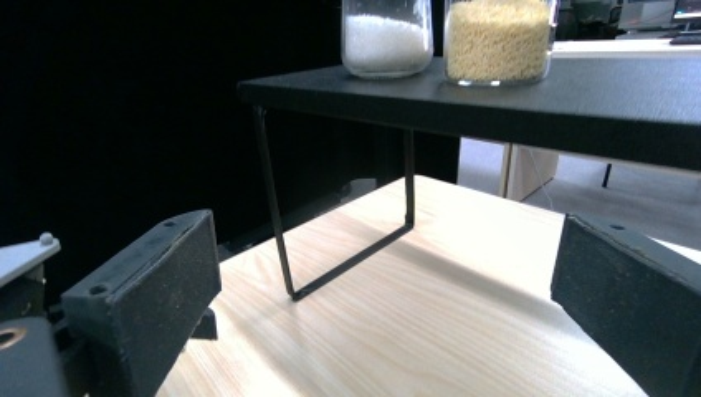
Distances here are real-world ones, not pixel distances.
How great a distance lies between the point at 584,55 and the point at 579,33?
15.200ft

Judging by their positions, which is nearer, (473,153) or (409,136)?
(409,136)

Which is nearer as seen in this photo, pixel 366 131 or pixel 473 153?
pixel 366 131

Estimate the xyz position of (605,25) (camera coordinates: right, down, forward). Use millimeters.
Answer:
(3375, -2281, 4701)

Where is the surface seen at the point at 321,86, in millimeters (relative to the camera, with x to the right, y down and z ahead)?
(-19, -74, 239)

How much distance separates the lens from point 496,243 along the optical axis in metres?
0.44

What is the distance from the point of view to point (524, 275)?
385 millimetres

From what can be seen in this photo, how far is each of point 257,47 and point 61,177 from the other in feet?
2.10

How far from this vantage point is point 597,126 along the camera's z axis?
0.13 m

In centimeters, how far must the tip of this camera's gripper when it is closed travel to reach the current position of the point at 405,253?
33.7

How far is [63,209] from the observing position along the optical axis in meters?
0.95

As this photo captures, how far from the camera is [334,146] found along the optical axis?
3.848 ft

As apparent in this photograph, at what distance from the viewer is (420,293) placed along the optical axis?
1.219ft

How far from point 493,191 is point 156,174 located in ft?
5.55

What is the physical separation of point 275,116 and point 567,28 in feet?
18.48

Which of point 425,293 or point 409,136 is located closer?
point 425,293

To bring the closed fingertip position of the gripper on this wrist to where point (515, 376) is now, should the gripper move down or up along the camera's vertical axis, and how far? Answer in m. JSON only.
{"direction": "down", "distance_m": 0.131}

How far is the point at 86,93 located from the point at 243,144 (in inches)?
16.90

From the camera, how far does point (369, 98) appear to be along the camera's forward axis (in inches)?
7.90

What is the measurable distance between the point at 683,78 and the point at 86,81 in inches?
43.97

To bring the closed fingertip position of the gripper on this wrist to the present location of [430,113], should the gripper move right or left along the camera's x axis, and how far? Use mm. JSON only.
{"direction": "right", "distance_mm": 31}

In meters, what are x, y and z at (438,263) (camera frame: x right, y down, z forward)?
(0.103, 0.075, 0.416)

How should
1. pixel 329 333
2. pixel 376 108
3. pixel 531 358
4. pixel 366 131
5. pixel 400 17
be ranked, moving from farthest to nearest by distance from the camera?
pixel 366 131, pixel 329 333, pixel 531 358, pixel 400 17, pixel 376 108

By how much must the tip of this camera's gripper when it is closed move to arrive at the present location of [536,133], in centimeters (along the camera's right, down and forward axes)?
(6.6, -3.3, 3.1)

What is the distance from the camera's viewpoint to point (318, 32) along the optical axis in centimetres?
120.1

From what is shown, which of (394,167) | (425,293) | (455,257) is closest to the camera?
(425,293)

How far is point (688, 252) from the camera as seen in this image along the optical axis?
40.2cm
